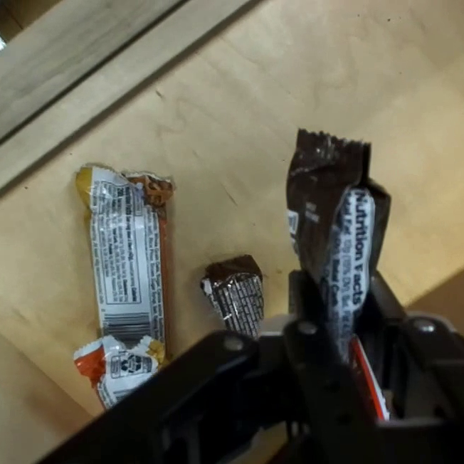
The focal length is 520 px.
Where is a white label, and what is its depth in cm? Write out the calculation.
Location: (125, 218)
Edges: (93, 257), (160, 252)
Size in the image = √((160 - 93)² + (257 - 252)²) = 67 px
Real size ≈ 3.6 cm
Distance = focal length × real size / size in the image = 520 × 3.6 / 67 = 27.9 cm
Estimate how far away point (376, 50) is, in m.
0.28
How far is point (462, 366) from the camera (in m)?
0.10
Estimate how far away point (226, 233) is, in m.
0.31
